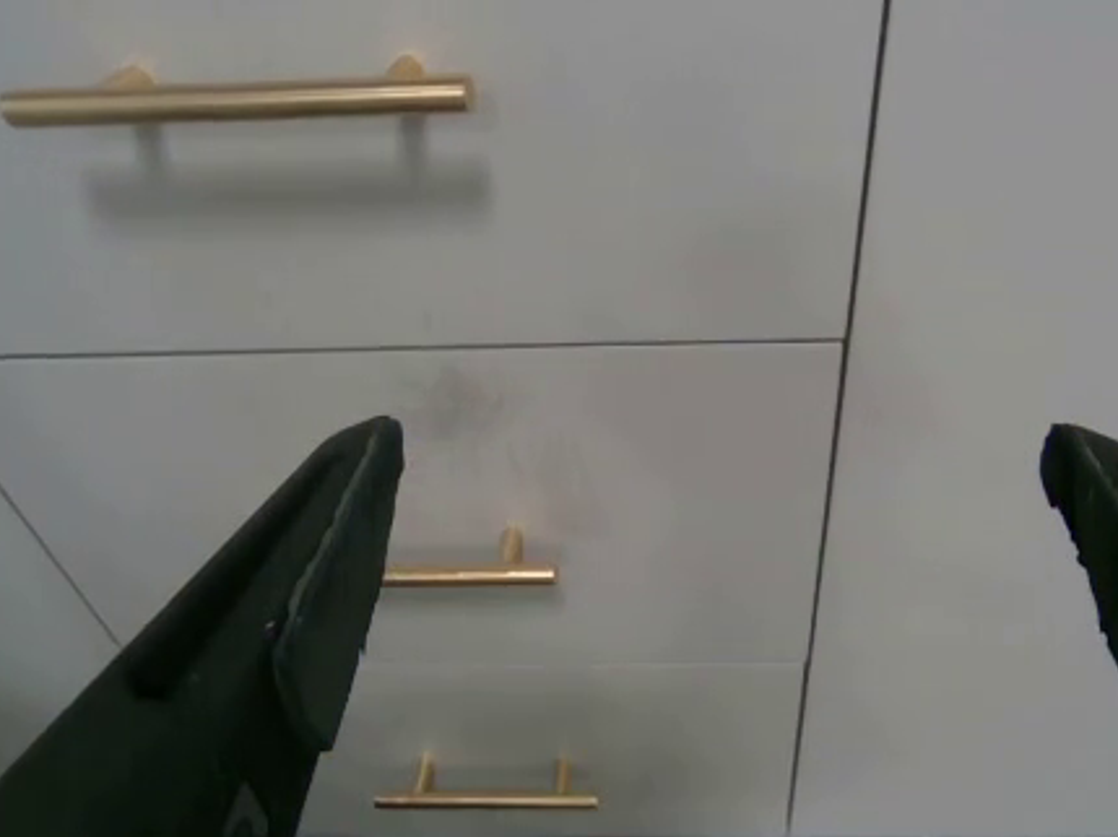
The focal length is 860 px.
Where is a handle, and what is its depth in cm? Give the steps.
Location: (126, 100)
Endpoints: (0, 100), (471, 82)
Size in the image = sqrt((471 - 0)^2 + (100 - 82)^2) = 471 px
Physical size ≈ 13.3 cm
Distance = focal length * physical size / size in the image = 860 * 13.3 / 471 = 24.3 cm
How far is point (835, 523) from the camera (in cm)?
40.4
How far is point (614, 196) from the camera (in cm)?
29.1
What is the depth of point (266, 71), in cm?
26.1
